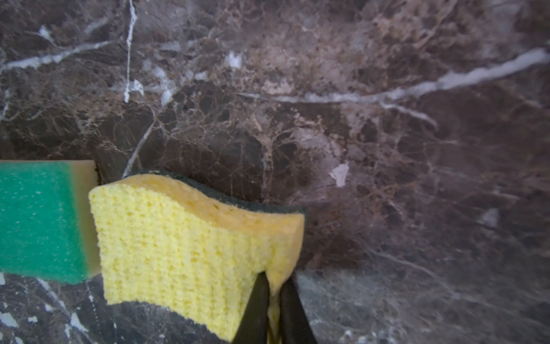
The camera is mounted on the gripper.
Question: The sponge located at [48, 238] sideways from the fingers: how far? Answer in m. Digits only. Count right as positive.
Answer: -0.134

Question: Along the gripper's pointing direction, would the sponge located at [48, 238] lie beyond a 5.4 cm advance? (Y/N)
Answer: N

